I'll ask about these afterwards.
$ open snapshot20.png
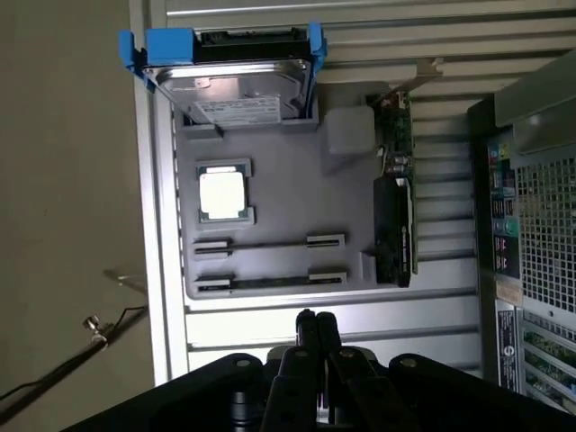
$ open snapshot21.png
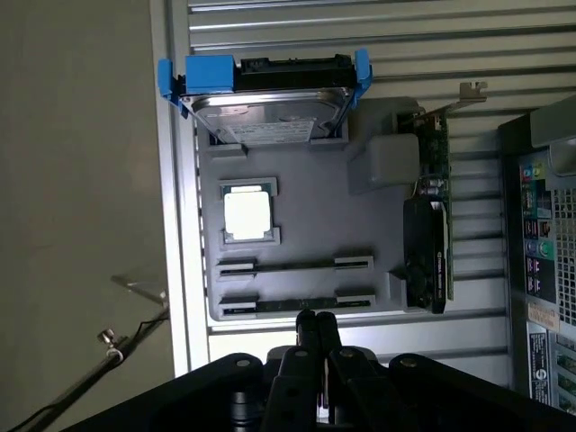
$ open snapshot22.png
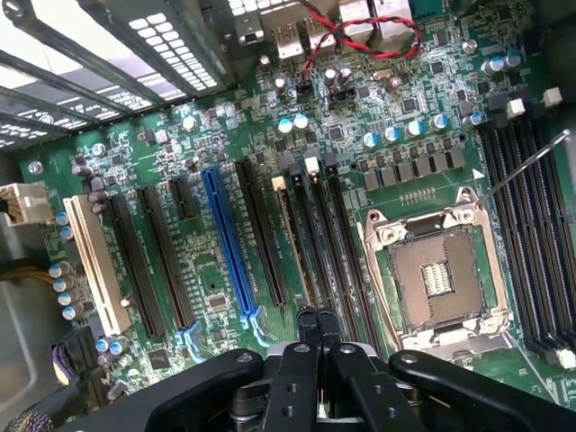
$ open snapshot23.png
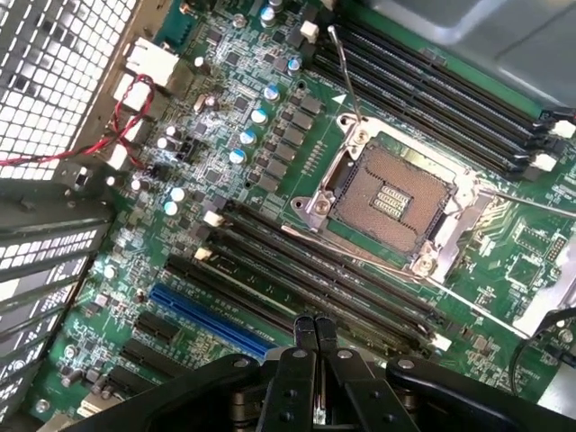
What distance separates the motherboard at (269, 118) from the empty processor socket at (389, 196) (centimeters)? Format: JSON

{"answer_cm": 8.5}

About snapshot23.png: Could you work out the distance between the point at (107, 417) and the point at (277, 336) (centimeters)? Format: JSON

{"answer_cm": 15.2}

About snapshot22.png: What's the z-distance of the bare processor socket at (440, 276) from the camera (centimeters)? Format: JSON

{"answer_cm": 21.5}

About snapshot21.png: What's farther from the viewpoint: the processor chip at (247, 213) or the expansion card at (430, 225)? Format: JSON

{"answer": "processor chip"}

